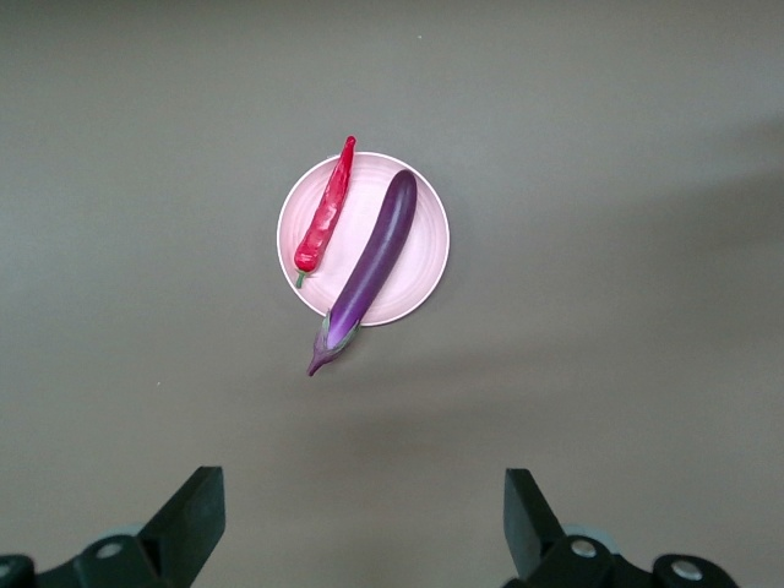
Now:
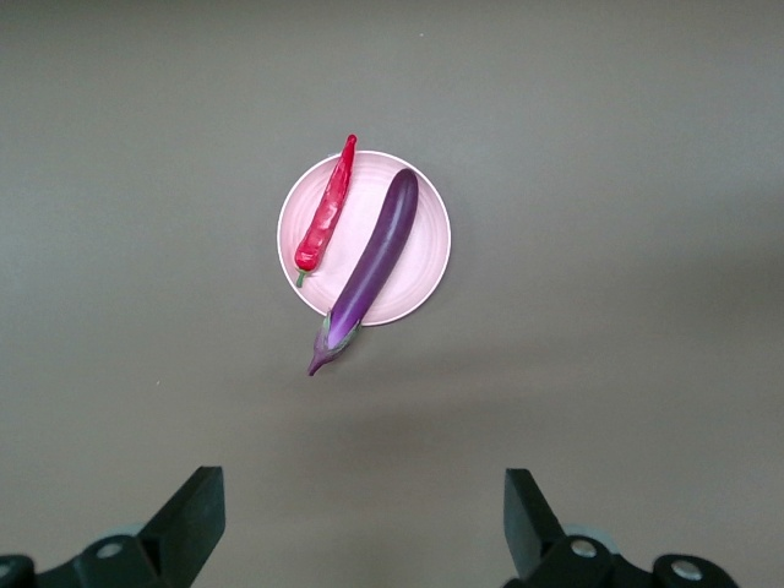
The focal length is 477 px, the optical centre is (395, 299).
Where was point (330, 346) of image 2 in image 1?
[329, 346]
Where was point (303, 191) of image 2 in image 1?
[302, 192]
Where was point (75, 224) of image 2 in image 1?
[76, 226]
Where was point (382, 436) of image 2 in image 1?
[382, 437]
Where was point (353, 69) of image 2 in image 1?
[352, 71]
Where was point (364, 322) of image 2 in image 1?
[363, 323]
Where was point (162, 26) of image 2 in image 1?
[162, 29]
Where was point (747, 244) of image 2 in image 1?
[746, 244]
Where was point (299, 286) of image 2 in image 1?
[299, 286]
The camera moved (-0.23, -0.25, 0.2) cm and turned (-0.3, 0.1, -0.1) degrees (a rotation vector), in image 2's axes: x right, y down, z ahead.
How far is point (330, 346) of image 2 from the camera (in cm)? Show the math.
Match in image 1: (329, 346)
Lens distortion: small
Corrected for the turn = (329, 346) rotated by (0.3, -0.1, 0.1) degrees = (328, 343)
Parallax in y = 343 - 346 = -3 px, too small to triangulate
Depth by eye ~ 52.7 cm
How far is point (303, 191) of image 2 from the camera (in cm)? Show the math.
Match in image 1: (302, 192)
Lens distortion: small
Corrected for the turn = (302, 192) rotated by (0.3, -0.1, 0.1) degrees = (301, 189)
Parallax in x = 301 - 303 = -2 px, too small to triangulate
Depth by eye ~ 53.9 cm
